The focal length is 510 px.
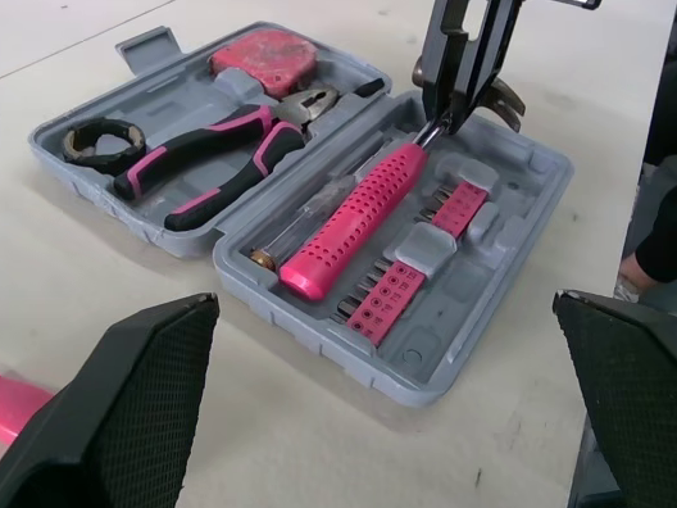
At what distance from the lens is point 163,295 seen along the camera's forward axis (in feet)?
0.762

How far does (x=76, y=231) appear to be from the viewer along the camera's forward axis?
0.832 feet

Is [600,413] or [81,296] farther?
[81,296]

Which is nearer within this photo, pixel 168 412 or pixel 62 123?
pixel 168 412

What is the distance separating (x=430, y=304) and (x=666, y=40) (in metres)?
0.466

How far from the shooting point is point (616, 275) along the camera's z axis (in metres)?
0.272

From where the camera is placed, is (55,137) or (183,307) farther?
(55,137)

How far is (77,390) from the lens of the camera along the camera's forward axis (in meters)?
0.063

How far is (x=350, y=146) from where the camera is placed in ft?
0.950

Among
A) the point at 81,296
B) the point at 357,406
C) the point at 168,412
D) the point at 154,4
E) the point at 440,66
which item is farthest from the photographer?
the point at 154,4

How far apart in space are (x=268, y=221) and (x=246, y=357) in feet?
0.221

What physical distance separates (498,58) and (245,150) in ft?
0.476

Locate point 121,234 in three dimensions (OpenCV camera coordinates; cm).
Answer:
(-10.9, -1.0, 25.5)

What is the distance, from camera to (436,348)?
21.6 cm

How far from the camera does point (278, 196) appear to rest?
25.4cm

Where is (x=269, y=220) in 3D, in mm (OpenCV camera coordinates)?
(-33, -16, 247)

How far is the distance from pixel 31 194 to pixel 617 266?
0.320 metres

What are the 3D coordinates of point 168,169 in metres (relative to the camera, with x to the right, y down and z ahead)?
(-0.089, -0.044, 0.268)

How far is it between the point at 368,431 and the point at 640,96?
38.4cm

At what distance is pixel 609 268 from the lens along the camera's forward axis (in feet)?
0.901

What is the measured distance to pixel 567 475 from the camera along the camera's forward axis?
195 mm

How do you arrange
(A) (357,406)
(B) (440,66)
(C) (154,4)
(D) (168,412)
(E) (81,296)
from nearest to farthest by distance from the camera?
1. (D) (168,412)
2. (A) (357,406)
3. (E) (81,296)
4. (B) (440,66)
5. (C) (154,4)

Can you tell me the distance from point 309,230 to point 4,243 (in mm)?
147
